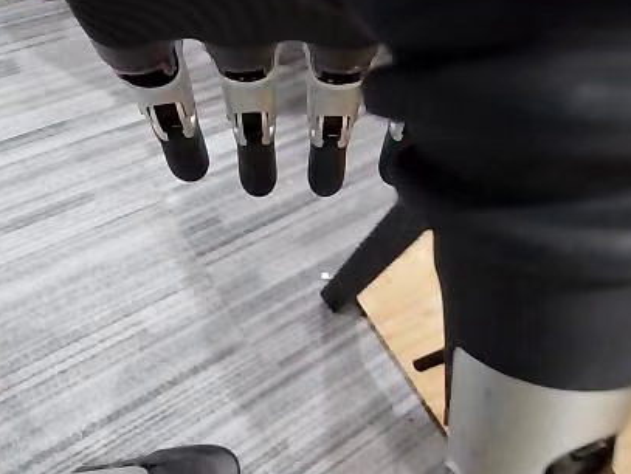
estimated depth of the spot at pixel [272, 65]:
5.5in.
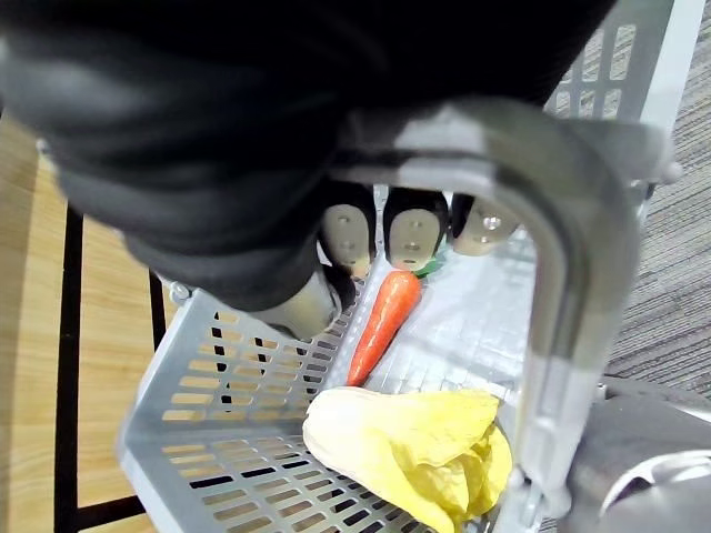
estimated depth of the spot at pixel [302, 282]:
3.3in.
